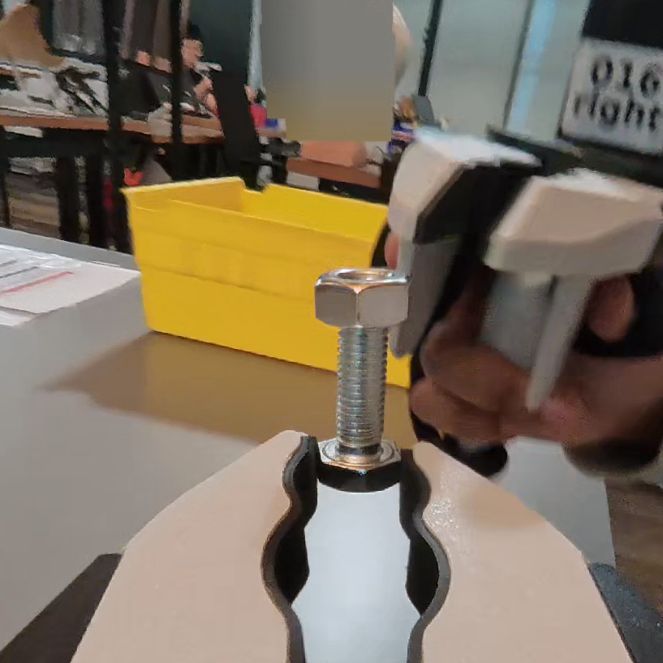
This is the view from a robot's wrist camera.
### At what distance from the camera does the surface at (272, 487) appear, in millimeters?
About 108 millimeters

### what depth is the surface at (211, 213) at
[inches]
About 19.8 inches

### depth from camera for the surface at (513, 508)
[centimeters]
About 9.9 centimeters

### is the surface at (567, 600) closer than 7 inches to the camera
Yes

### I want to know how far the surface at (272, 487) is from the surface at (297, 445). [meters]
About 0.014 meters

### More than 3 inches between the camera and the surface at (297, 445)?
Yes

